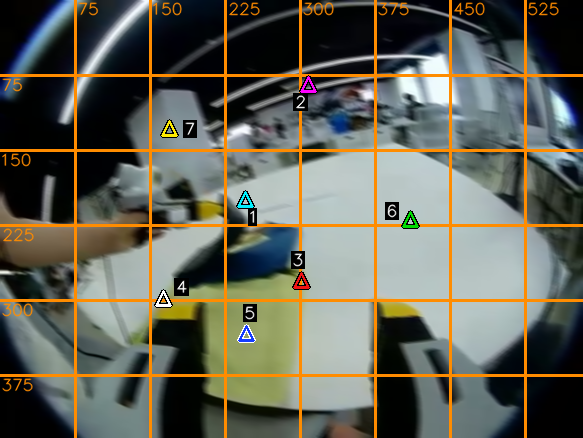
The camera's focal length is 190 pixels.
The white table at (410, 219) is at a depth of 36 cm.
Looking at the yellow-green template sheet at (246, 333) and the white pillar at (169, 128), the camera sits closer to the yellow-green template sheet.
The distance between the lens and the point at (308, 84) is 541 cm.
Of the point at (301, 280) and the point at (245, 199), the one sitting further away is the point at (245, 199).
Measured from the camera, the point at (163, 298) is 37 cm away.
